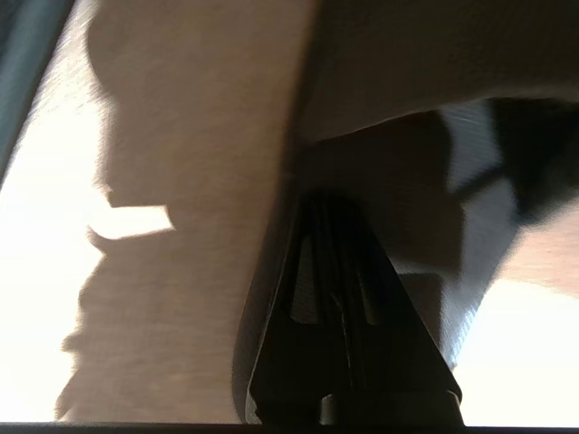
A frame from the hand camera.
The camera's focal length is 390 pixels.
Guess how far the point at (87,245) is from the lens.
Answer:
Estimated at 4.5 inches.
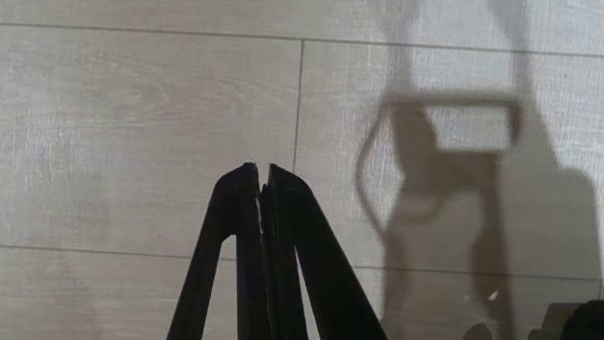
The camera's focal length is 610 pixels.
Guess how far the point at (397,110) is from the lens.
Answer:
Estimated at 21.8 inches.
